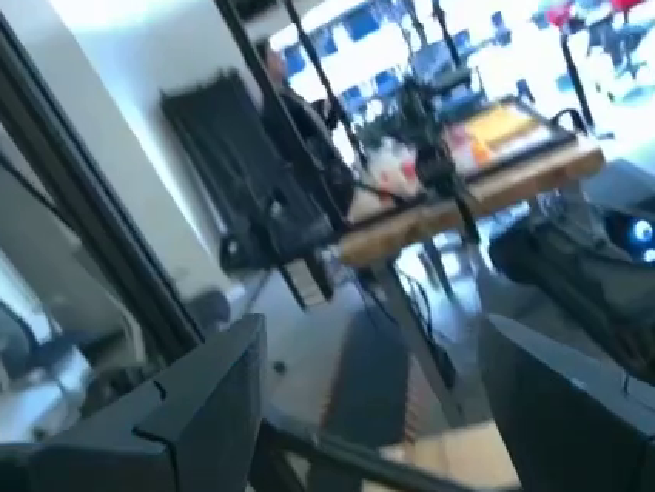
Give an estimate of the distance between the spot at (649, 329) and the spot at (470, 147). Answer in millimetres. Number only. 1538
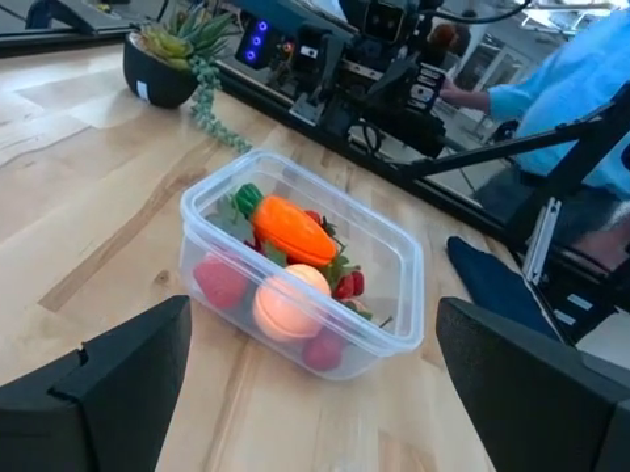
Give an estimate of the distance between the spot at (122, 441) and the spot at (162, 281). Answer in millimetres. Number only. 233
